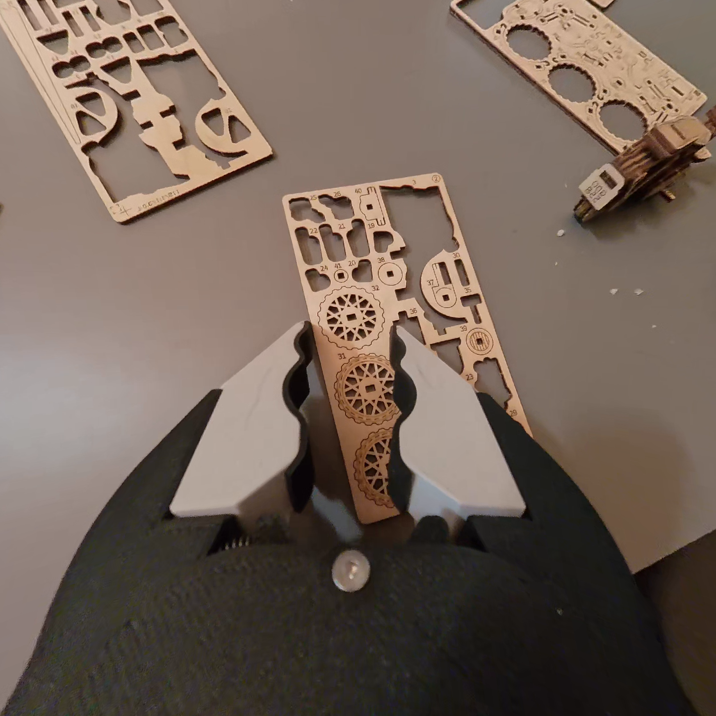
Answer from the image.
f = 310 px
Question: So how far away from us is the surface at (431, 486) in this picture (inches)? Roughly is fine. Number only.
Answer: 3

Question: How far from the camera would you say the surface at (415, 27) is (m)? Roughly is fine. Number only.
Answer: 0.21

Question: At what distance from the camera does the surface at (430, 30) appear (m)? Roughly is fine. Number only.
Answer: 0.21

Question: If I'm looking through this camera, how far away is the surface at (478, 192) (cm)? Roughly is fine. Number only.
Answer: 19

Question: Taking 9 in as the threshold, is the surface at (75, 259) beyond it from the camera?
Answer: no

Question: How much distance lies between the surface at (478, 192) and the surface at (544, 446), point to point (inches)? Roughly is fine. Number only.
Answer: 6

